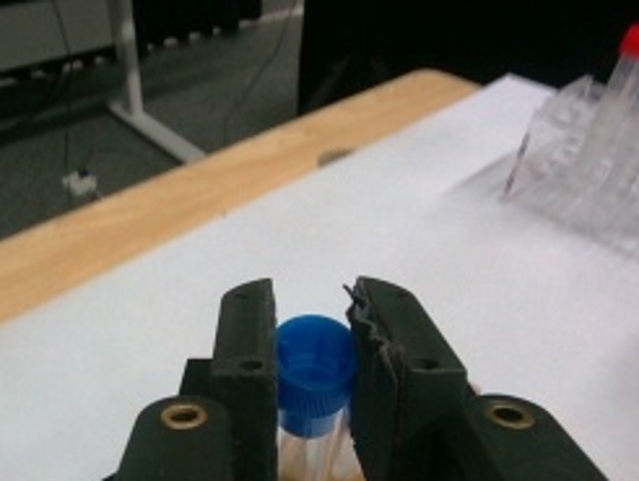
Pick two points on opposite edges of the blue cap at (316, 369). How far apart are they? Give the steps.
Real span ≈ 2.0 cm
Endpoints: (316, 315), (316, 435)
Span in the image = 435 - 315 = 120 px
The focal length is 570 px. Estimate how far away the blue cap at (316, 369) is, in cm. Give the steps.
Depth = focal length · real span / span in the image = 570 · 2.0 / 120 = 9.5 cm
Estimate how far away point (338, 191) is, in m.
0.419
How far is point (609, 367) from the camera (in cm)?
30.0
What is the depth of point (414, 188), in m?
0.425
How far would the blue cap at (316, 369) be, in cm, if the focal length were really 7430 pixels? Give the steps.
Depth = focal length · real span / span in the image = 7430 · 2.0 / 120 = 123.8 cm
